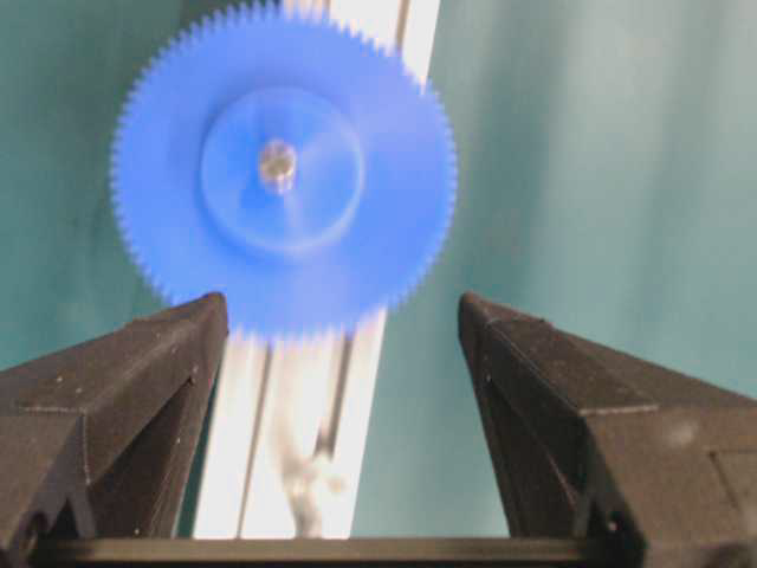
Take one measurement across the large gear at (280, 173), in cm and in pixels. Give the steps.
Physical span ≈ 12.0 cm
Edges: (123, 111), (442, 238)
Span in the image = √((442 - 123)² + (238 - 111)²) = 343 px
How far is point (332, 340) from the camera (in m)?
0.306
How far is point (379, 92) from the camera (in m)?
0.256
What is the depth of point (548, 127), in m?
0.323
